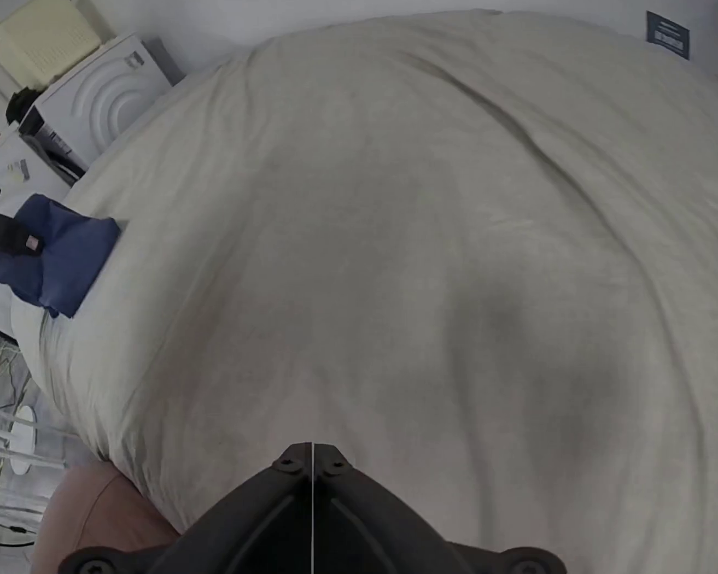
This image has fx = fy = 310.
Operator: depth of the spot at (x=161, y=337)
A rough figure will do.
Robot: About 237 millimetres.
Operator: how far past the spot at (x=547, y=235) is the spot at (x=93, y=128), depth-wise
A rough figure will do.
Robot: About 537 millimetres.
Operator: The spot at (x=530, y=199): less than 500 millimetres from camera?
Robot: Yes.
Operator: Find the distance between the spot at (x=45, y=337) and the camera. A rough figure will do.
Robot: About 306 millimetres.
